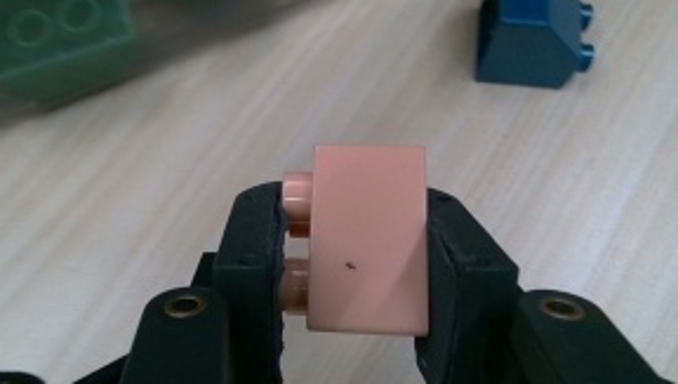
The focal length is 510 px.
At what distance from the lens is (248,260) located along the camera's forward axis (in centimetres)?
7.7

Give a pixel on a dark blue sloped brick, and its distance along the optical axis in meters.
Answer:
(533, 20), 0.153 meters

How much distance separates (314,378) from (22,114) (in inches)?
5.43

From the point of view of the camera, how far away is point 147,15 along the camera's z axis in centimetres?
16.0

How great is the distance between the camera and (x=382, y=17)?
7.55 inches

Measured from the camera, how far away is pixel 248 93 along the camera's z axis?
182mm

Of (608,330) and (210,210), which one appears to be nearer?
(608,330)

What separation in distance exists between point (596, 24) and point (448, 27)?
52 mm

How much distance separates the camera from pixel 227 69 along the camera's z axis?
0.607 ft

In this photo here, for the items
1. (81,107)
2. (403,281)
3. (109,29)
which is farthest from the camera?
(81,107)

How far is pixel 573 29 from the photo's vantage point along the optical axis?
164 millimetres

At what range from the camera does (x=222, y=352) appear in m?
0.061

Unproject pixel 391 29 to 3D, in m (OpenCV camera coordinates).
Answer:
(0.019, -0.059, 0.190)

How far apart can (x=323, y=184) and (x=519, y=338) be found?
0.141 ft

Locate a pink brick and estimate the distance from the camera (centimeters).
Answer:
(368, 239), 9.3 centimeters

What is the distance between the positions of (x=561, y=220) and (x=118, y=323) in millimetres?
141

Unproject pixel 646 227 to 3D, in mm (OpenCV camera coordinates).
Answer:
(93, 11, 162)

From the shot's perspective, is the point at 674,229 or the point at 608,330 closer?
the point at 608,330

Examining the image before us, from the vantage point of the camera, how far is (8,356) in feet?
0.491
